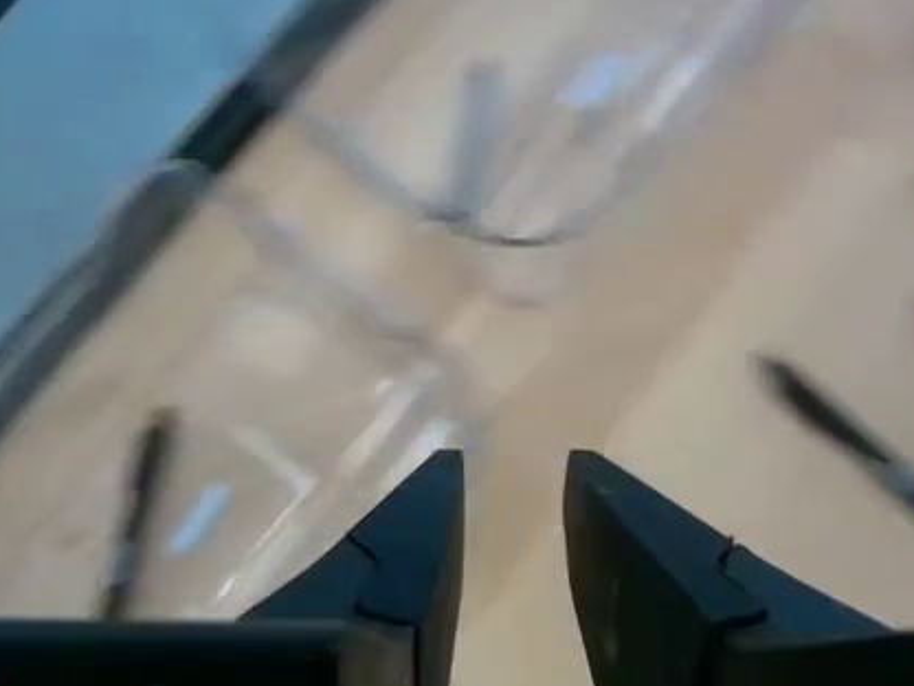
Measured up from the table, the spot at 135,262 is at 0 cm.
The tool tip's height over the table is 22 cm.
